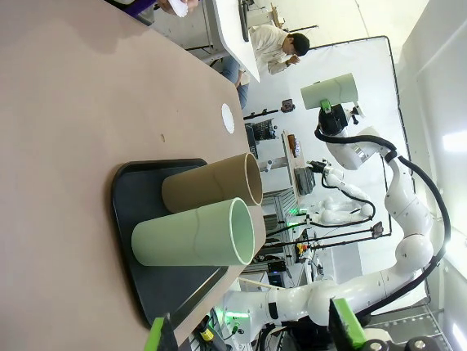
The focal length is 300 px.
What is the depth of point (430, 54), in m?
2.926
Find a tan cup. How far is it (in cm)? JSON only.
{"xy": [213, 191], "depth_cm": 44.4}
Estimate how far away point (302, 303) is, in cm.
90.0
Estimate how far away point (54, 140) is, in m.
0.275
